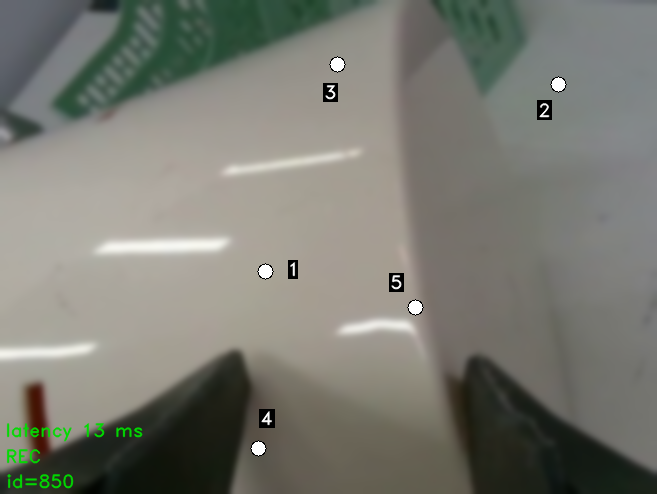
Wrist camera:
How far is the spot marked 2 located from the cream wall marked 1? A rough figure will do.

385 millimeters

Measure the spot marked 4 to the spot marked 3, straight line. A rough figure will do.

98 millimeters

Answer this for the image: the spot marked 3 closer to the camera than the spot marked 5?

nope

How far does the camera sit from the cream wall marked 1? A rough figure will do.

153 millimeters

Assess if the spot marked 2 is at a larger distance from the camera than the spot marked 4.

yep

